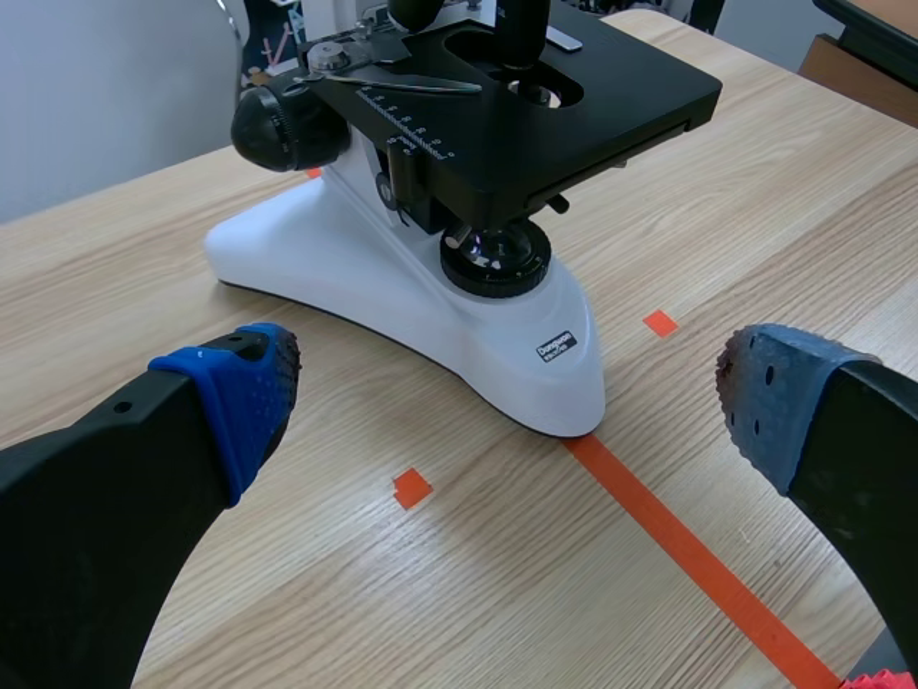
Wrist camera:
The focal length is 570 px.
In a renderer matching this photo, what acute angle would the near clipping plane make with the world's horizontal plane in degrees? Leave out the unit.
39
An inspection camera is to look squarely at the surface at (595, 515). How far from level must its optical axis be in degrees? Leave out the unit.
90
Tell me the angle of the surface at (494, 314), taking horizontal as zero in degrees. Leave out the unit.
31
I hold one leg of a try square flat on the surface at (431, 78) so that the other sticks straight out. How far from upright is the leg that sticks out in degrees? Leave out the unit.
2
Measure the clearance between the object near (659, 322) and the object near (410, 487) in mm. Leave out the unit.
197
